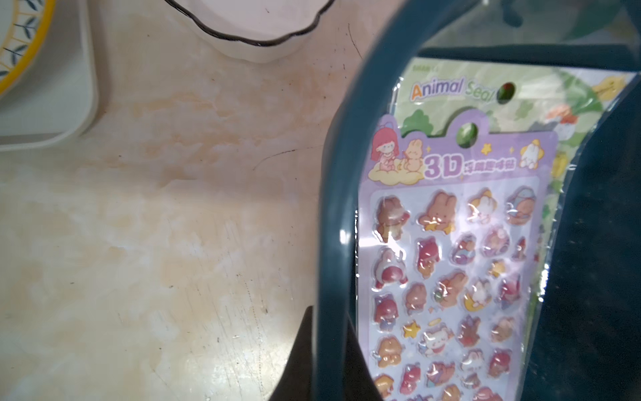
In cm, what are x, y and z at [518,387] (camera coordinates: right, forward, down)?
(11.8, 13.4, 10.8)

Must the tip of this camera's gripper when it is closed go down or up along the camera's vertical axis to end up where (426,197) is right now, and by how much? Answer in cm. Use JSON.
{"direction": "up", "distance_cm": 4.9}

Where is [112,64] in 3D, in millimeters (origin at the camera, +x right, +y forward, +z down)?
(-158, 168, -92)

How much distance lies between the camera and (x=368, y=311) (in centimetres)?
10.1

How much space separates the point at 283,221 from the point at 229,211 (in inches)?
1.78

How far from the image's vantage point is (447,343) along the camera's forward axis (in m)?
0.116

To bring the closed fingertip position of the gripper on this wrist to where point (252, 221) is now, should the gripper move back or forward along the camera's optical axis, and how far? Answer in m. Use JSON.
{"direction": "forward", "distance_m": 0.094}

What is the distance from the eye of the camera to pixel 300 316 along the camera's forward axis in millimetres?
195

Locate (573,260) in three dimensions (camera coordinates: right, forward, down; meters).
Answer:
(0.133, 0.118, 0.033)

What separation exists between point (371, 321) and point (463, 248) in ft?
0.177

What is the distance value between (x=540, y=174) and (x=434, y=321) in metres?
0.082

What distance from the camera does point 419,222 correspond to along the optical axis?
0.324 feet

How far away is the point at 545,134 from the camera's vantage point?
9.9 cm

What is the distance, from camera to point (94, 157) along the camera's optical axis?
0.531 ft

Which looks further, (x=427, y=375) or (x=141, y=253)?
(x=141, y=253)

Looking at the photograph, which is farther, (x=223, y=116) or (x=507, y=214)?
(x=223, y=116)

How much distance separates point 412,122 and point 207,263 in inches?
6.83

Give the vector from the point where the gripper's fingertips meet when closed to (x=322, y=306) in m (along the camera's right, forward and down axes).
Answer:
(0.000, -0.034, -0.022)

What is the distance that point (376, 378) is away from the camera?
0.359 ft

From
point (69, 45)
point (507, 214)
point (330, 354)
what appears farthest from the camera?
point (69, 45)

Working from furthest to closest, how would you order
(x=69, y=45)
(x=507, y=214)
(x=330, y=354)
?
(x=69, y=45) > (x=507, y=214) > (x=330, y=354)

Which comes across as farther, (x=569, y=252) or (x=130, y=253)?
(x=130, y=253)

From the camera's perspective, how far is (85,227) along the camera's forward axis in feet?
0.519

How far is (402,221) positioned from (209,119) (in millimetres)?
169

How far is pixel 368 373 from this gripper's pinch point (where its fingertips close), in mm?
33

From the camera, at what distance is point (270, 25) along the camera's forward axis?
197 mm

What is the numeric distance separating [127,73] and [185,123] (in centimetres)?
5.2
